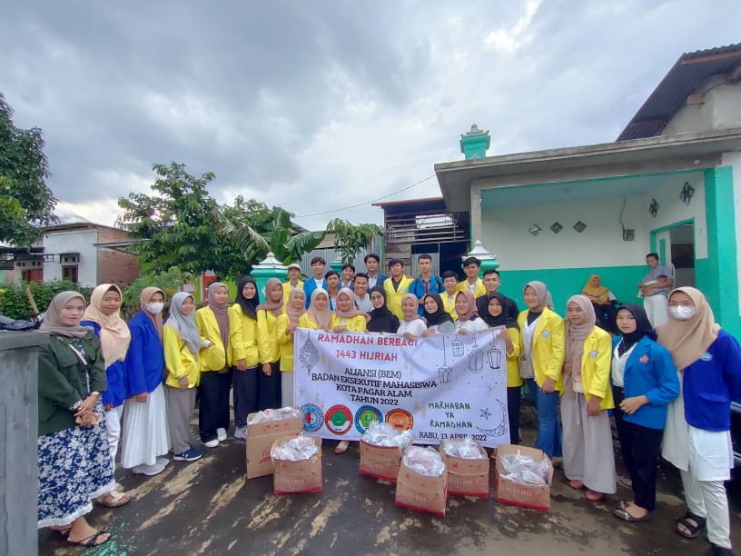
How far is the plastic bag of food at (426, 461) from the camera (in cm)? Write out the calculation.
Edges: (402, 463), (444, 463)
Physical span ≈ 30.5 cm
Span in the image = 444 - 402 = 42 px
Focal length ≈ 340 px
Depth = focal length × physical span / span in the image = 340 × 30.5 / 42 = 246.9 cm
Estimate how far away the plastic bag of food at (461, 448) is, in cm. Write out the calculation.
Edges: (441, 449), (484, 449)
Physical span ≈ 33.3 cm
Span in the image = 484 - 441 = 43 px
Depth = focal length × physical span / span in the image = 340 × 33.3 / 43 = 263.3 cm
